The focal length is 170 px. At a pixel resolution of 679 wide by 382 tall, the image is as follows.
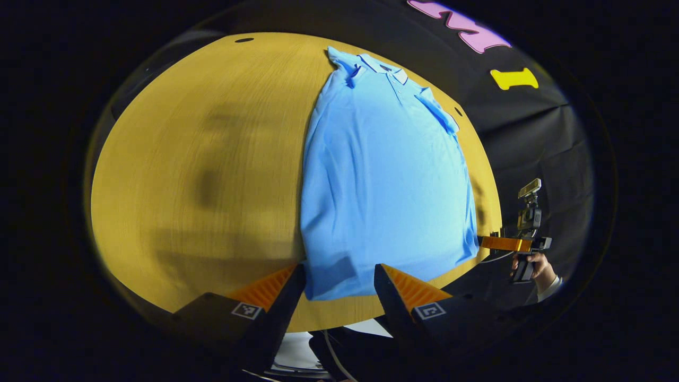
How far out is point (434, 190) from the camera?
250 millimetres

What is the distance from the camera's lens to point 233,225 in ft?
0.413

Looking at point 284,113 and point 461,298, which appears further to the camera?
point 284,113

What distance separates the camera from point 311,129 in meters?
0.180

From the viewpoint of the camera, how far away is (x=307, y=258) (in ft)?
0.465

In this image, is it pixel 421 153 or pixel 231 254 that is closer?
pixel 231 254

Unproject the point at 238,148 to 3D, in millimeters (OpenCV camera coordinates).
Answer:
(-101, -54, 144)

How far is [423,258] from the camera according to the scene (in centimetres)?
20.3

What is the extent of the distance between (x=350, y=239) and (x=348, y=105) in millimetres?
206

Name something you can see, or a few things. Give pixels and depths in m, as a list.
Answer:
- yellow wooden table (212, 159): 0.130 m

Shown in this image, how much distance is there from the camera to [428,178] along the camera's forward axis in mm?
249

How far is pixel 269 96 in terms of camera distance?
0.175m

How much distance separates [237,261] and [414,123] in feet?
1.194

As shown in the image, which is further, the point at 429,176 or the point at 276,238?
the point at 429,176

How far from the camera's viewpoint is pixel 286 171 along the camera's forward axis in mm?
160

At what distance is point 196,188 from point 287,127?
0.405 feet

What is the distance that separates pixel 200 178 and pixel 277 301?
5.42 inches

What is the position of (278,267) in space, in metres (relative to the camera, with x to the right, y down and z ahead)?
(-0.054, 0.073, 0.132)
